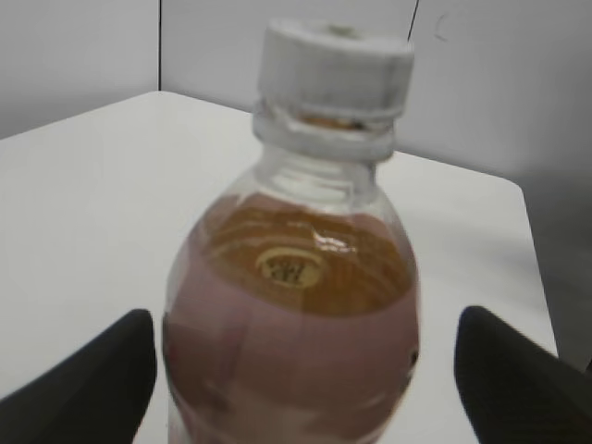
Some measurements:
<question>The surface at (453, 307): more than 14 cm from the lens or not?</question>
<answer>Yes</answer>
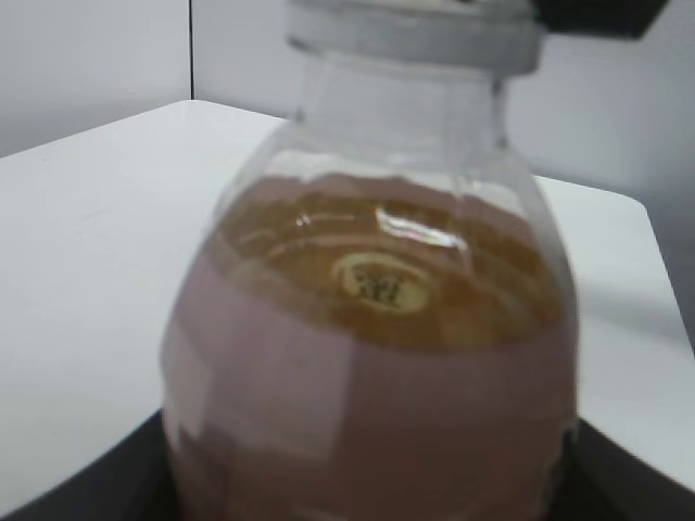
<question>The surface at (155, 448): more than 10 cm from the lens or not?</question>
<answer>No</answer>
